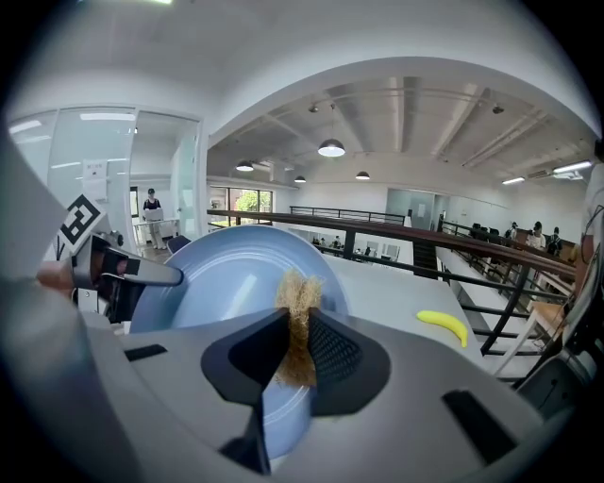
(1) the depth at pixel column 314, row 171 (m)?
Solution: 6.863m
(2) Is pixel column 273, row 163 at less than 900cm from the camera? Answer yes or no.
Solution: Yes
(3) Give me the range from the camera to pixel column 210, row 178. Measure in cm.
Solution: 449.8cm
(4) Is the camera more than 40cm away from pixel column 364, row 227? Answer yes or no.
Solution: Yes
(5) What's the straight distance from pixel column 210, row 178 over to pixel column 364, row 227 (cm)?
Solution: 561.9cm
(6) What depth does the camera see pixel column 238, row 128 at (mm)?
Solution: 1686mm
